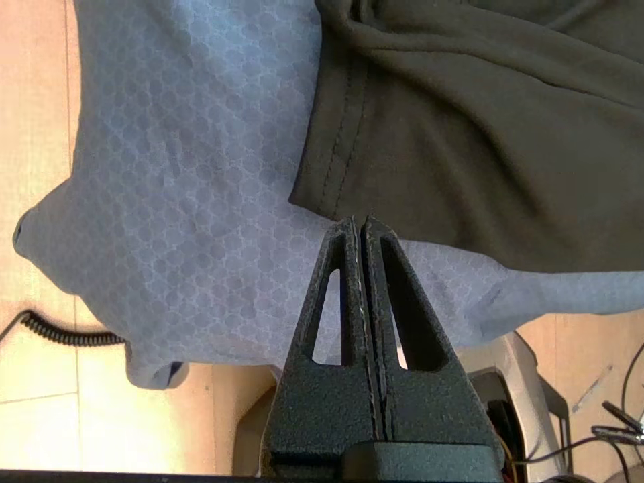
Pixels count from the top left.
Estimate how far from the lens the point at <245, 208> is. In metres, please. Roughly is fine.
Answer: 0.18
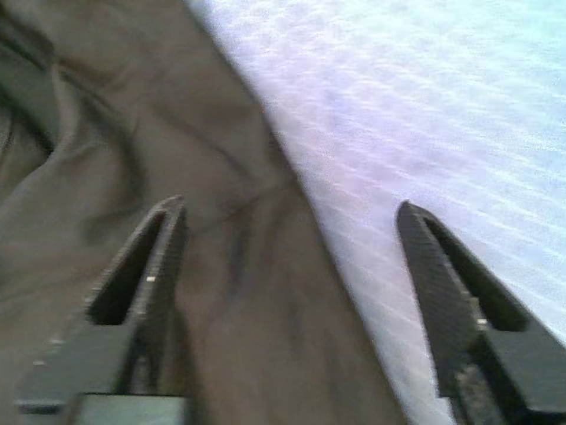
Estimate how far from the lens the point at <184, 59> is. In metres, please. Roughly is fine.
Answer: 0.13
